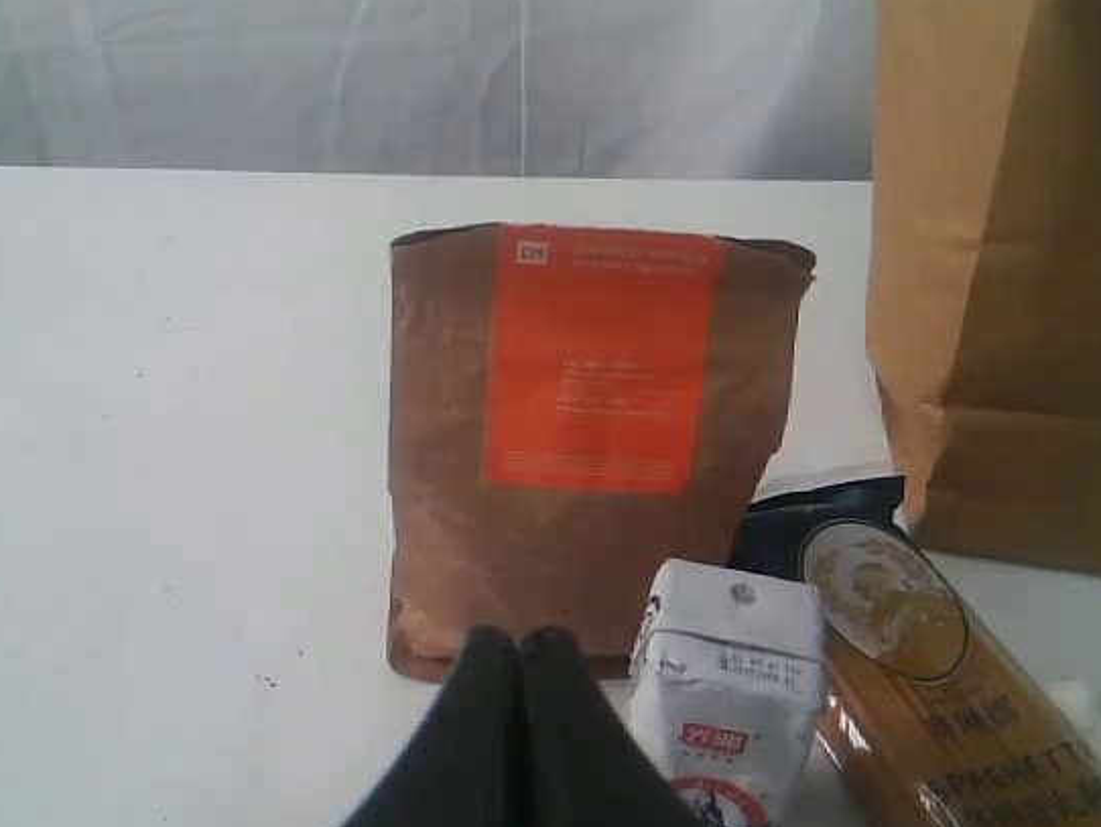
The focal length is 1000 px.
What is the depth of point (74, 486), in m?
0.443
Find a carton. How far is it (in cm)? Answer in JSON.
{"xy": [738, 691], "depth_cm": 24.9}
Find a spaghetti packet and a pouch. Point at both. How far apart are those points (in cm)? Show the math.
Spaghetti packet: pixel (967, 744), depth ≈ 32.6 cm
Pouch: pixel (592, 431), depth ≈ 30.7 cm
Difference across the image ≈ 15.9 cm
Depth difference = 32.6 - 30.7 = 1.9 cm
Total distance = √(difference across the image² + depth difference²) = √(15.9² + 1.9²) = 16.0 cm
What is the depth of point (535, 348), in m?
0.298
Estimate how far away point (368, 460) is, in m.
0.466
